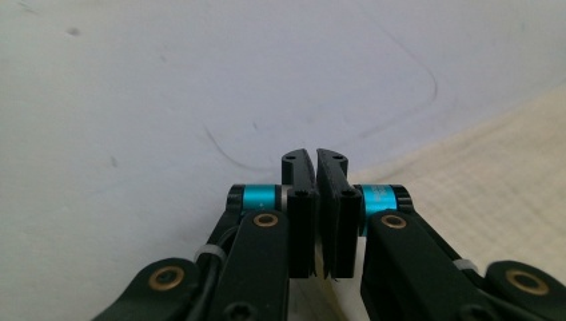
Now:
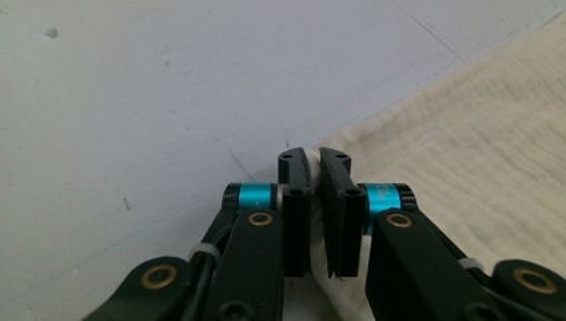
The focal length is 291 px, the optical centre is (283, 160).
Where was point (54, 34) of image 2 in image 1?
[75, 32]
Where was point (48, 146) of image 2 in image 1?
[57, 115]
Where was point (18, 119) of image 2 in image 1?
[36, 94]
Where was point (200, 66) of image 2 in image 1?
[192, 62]
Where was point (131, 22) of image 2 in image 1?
[139, 26]
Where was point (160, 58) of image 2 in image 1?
[159, 54]
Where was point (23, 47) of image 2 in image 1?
[49, 41]
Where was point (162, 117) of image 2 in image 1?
[153, 99]
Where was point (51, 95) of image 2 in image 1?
[65, 77]
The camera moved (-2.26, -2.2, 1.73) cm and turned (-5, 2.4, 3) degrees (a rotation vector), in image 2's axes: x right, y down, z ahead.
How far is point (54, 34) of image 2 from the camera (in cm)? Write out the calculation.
Match in image 1: (75, 32)
Lens distortion: small
Corrected for the turn = (75, 32) rotated by (5, -2.4, -3) degrees = (39, 8)
Shift in y = 8 − 34 = -26 px
Pixels from centre = 8 − 160 = -152 px
Depth = (focal length × move down − pixels from centre × move ahead) / shift = (291 × (-2.2) − (-152) × 1.73) / (-26) = (-640.2 − (-262.96)) / (-26) = -377.24 / (-26) = 14.5 cm
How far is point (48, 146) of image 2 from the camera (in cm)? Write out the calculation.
Match in image 1: (57, 115)
Lens distortion: small
Corrected for the turn = (57, 115) rotated by (5, -2.4, -3) degrees = (30, 99)
Shift in y = 99 − 146 = -47 px
Pixels from centre = 99 − 160 = -61 px
Depth = (focal length × move down − pixels from centre × move ahead) / shift = (291 × (-2.2) − (-61) × 1.73) / (-47) = (-640.2 − (-105.53)) / (-47) = -534.67 / (-47) = 11.4 cm
